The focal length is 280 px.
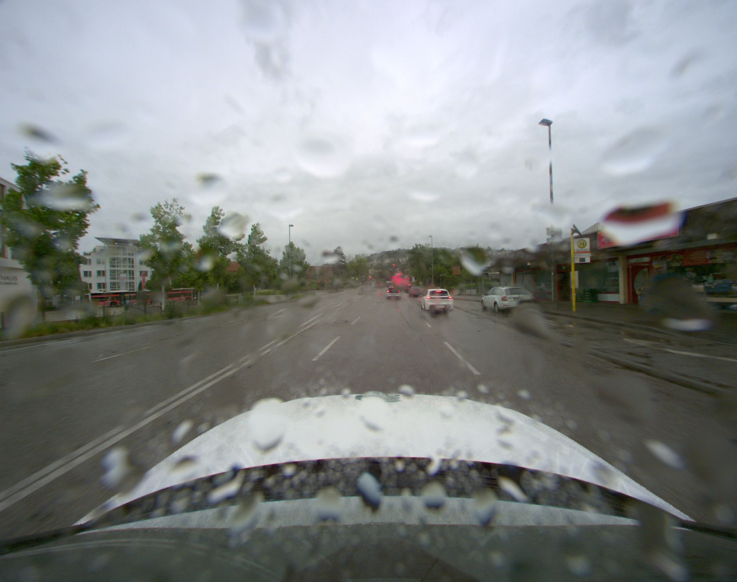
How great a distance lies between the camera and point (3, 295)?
118 ft

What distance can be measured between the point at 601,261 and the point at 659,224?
19.4 ft

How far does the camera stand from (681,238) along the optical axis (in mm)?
11347

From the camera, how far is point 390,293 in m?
32.3

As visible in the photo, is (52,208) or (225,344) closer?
(225,344)

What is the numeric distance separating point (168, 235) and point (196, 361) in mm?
11873

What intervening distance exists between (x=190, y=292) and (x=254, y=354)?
6088cm

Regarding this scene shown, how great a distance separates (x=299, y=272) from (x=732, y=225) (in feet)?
122

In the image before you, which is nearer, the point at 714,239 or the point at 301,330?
the point at 301,330

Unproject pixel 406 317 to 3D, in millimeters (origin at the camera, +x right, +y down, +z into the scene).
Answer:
(1642, 1384, 13687)

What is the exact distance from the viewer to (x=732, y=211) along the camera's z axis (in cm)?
971

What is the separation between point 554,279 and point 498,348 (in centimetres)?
1754

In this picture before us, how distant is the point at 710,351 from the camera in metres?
5.94

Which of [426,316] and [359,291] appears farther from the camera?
[359,291]

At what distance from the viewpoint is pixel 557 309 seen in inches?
552

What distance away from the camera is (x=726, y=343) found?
6.59 meters

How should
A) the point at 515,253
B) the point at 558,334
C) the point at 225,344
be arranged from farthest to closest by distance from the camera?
the point at 515,253 → the point at 558,334 → the point at 225,344

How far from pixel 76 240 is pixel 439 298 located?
16.1 m

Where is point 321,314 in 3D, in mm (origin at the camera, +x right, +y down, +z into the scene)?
(-3055, 1425, 16082)

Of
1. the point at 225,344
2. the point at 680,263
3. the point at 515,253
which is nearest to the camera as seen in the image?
the point at 225,344

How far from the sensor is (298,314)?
624 inches

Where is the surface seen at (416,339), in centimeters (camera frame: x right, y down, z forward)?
(125, 146, 815)

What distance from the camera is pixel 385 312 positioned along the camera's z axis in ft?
52.9
